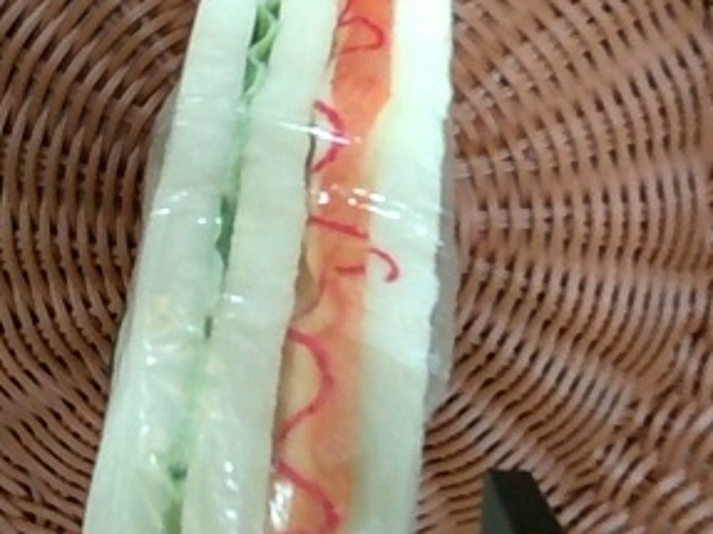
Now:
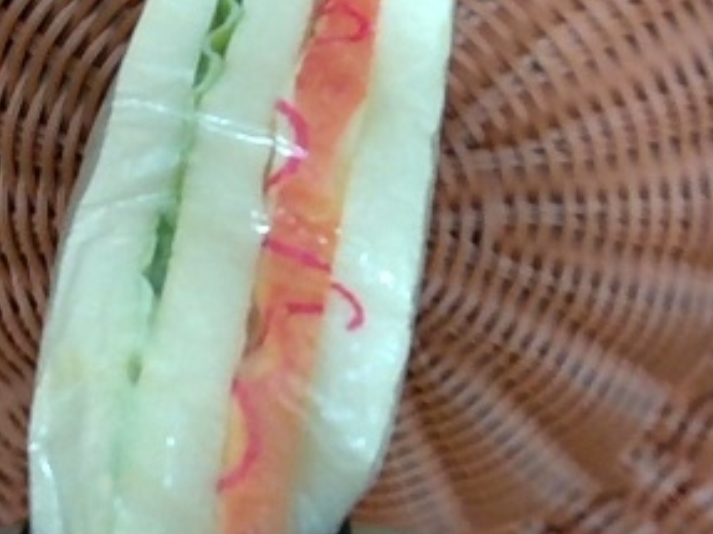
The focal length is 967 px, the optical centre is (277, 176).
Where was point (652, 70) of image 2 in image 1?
[608, 84]
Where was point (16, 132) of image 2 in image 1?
[20, 154]
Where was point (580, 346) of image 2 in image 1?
[552, 342]
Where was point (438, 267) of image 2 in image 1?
hidden
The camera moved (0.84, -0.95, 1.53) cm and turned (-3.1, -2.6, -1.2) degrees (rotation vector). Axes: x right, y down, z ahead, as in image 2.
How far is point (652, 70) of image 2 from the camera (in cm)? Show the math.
In image 1: (608, 84)
Lens distortion: small
Corrected for the turn = (608, 84) rotated by (3.1, 2.6, 1.2) degrees = (663, 36)
Parallax in y = 36 − 70 = -34 px
Pixels from centre = 36 − 176 = -140 px
Depth = (focal length × move down − pixels from centre × move ahead) / parallax = (967 × (-0.95) − (-140) × 1.53) / (-34) = (-918.65 − (-214.2)) / (-34) = -704.45 / (-34) = 20.7 cm
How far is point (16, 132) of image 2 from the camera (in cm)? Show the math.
In image 1: (20, 154)
Lens distortion: small
Corrected for the turn = (20, 154) rotated by (3.1, 2.6, 1.2) degrees = (67, 97)
Parallax in x = 67 − 16 = 51 px
Pixels from centre = 67 − 277 = -210 px
Depth = (focal length × move right − pixels from centre × move ahead) / parallax = (967 × 0.84 − (-210) × 1.53) / 51 = (812.28 − (-321.3)) / 51 = 1133.58 / 51 = 22.2 cm
